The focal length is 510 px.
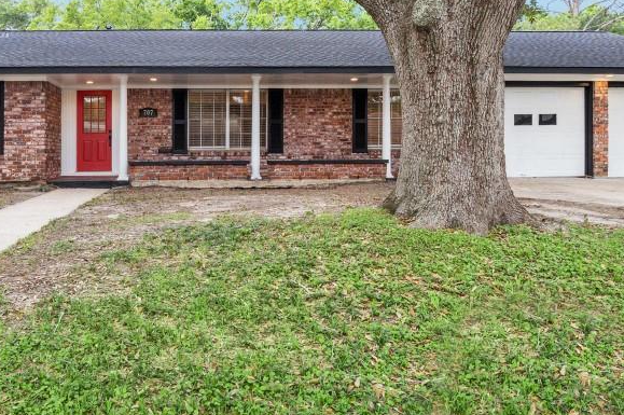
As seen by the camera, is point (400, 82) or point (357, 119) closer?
point (400, 82)

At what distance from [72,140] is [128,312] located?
10.00 meters

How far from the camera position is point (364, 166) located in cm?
1173

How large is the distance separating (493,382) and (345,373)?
71 cm

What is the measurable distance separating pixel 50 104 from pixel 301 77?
565 centimetres

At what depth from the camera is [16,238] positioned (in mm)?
5488

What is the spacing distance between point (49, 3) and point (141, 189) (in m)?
25.3

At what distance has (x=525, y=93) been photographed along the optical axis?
40.7ft

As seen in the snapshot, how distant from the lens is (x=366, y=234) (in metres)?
4.54

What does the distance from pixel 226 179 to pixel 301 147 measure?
198 cm

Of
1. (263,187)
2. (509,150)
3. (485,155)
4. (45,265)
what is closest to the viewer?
(45,265)

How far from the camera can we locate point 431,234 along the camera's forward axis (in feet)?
14.9

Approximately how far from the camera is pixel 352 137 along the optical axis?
40.1 ft

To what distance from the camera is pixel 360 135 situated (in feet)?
40.1

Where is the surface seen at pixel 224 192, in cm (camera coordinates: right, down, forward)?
(-165, -31, 953)

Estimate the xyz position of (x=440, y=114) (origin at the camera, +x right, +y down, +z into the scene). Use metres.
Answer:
(1.24, -0.92, 4.97)

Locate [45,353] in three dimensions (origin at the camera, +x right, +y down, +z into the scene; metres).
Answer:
(-1.40, 0.75, 2.70)

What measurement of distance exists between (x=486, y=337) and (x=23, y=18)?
35554 millimetres

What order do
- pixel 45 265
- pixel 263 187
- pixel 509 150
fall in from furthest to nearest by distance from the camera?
pixel 509 150
pixel 263 187
pixel 45 265

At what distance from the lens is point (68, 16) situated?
2548cm

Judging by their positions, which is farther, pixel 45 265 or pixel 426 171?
pixel 426 171

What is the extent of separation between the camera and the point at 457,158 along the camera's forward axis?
5003 millimetres

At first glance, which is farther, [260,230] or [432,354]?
[260,230]
